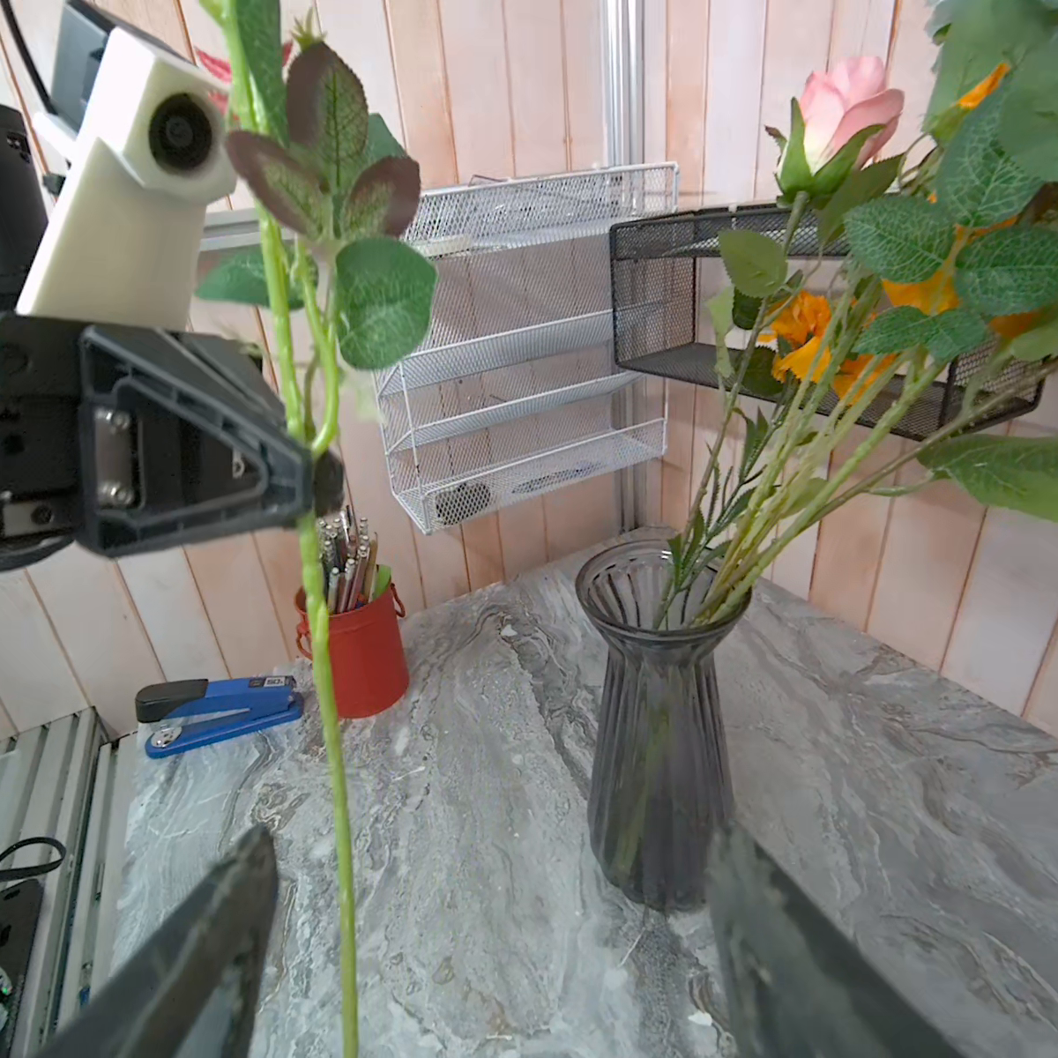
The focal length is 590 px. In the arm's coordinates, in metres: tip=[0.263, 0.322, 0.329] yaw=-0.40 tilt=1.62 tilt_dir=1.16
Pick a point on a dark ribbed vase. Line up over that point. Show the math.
Dark ribbed vase: at (657, 732)
Where the gripper would land: below the image
Error right in the image ≈ 0.073 m
Error up in the image ≈ 0.207 m
Image right, in the arm's axes = (cos(yaw), sin(yaw)) = (cos(-0.40), sin(-0.40)) = (0.921, -0.389)
Image up, in the arm's axes = (-sin(yaw), cos(yaw)) = (0.389, 0.921)
Move = error right × image right + error up × image up = 0.073 × (0.921, -0.389) + 0.207 × (0.389, 0.921) = (0.148, 0.162) m
New position = tip + move = (0.263, 0.322) + (0.148, 0.162) = (0.411, 0.484) m
Length of the move = √(0.148² + 0.162²) = 0.219 m
Lined up already (within 0.02 m)? 0.219 ≥ 0.02, so no
